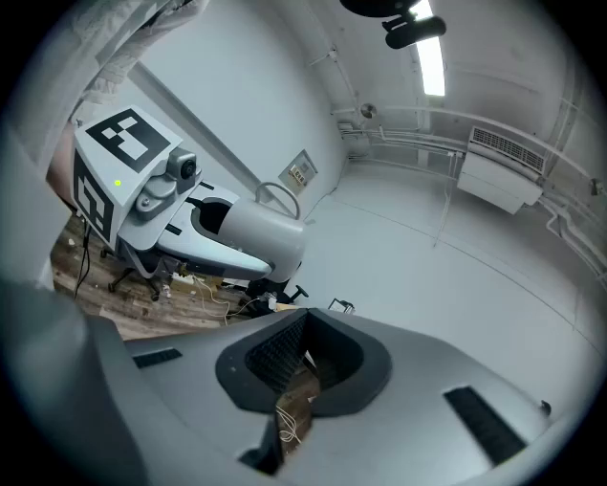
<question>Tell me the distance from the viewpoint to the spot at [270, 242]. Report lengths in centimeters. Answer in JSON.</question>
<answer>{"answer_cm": 14.1}</answer>
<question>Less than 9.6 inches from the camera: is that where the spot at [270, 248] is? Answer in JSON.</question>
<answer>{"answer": true}</answer>
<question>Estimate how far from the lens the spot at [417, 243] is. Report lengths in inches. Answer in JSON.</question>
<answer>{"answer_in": 52.7}</answer>
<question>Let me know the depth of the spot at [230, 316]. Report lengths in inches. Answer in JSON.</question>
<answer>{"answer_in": 52.2}</answer>
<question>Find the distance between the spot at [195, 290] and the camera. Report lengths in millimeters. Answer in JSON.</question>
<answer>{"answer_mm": 1214}</answer>
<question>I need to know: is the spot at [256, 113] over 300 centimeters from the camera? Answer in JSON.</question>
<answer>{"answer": false}</answer>
